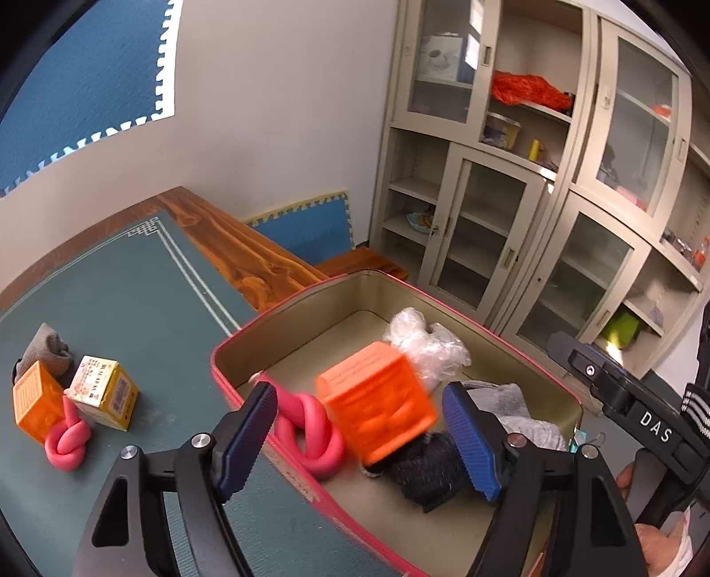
How far back from the lens is the dark sock seen at column 426, row 471?
[1] 14 cm
[2] 10 cm
Answer: 1
Between point column 158, row 228 and the dark sock seen at column 426, row 471, what's the distance?
[1] 198 cm
[2] 373 cm
[3] 105 cm
[4] 56 cm
Answer: 4
Is the red tin container seen at column 284, row 326 more distant from the camera than 9 cm?
[1] No
[2] Yes
Answer: 2
Is the orange cube seen at column 377, row 417 or the pink knotted toy seen at column 311, row 426 the nearer one?
[1] the orange cube
[2] the pink knotted toy
Answer: 1
Tell me the distance from the viewpoint to point column 262, row 165.
[1] 79 cm
[2] 119 cm
[3] 53 cm
[4] 178 cm
Answer: 1
Distance of point column 158, row 228 from the lens?
[1] 27 cm
[2] 40 cm
[3] 18 cm
Answer: 2
Need depth of point column 401, row 256 from the camera.
[1] 532 cm
[2] 165 cm
[3] 296 cm
[4] 92 cm
Answer: 2
